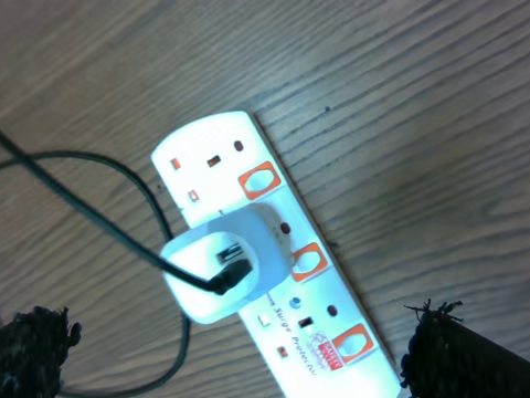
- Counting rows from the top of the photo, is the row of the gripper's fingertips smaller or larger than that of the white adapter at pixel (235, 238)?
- Larger.
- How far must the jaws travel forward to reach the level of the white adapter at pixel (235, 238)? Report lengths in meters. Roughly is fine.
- 0.08 m.
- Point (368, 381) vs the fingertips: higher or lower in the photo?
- Lower.
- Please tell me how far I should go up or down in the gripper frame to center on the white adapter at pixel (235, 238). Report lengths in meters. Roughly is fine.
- Down: 0.02 m.
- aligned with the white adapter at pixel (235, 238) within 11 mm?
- No.
